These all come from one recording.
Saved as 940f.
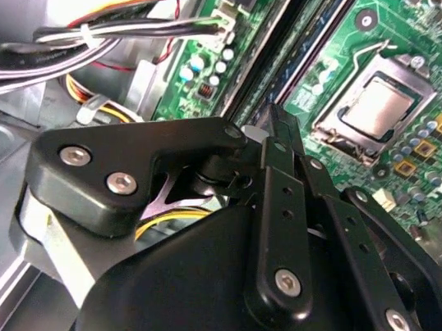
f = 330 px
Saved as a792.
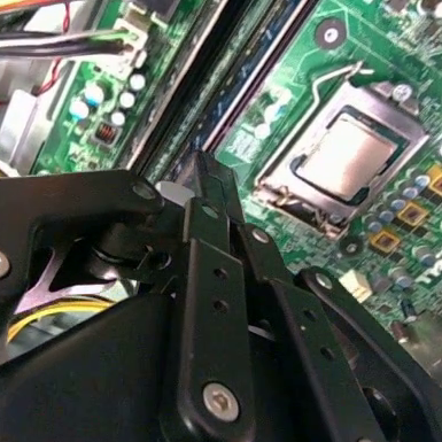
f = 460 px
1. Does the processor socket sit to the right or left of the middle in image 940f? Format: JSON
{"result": "right"}
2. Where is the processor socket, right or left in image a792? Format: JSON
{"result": "right"}
